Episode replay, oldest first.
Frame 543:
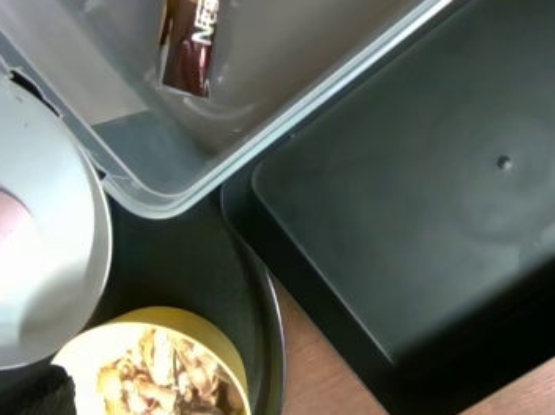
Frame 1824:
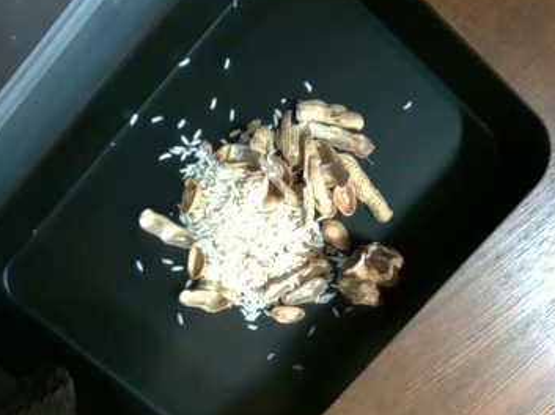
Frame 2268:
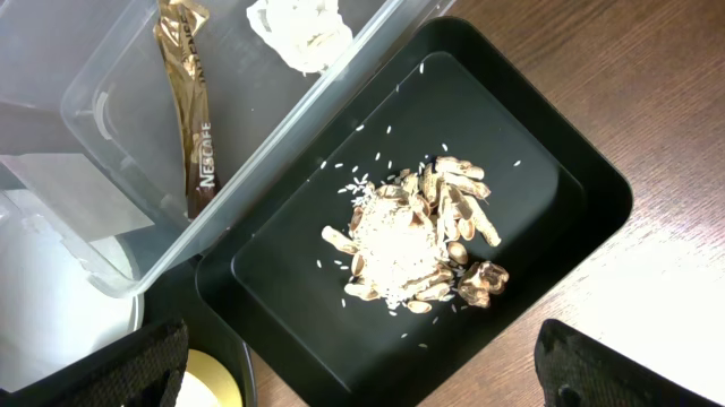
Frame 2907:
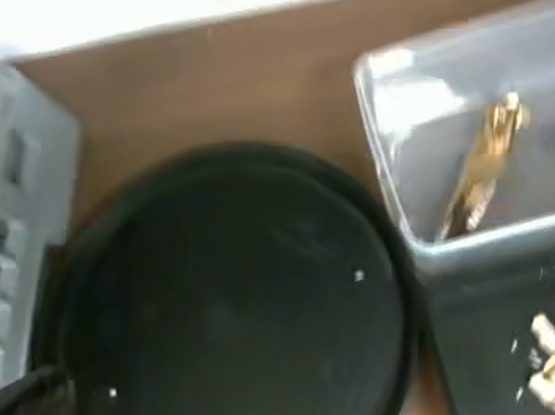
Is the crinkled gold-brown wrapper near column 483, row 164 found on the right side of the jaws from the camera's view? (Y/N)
Y

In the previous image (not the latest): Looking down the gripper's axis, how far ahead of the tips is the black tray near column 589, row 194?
182 mm.

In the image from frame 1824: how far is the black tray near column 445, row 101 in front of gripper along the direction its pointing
The black tray near column 445, row 101: 213 mm.

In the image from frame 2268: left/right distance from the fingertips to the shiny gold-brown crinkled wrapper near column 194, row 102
It's 125 mm to the left.

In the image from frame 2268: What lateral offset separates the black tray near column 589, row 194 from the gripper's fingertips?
Just about 172 mm to the right.

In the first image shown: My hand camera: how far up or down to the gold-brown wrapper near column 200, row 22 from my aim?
A correction of 51 mm up.

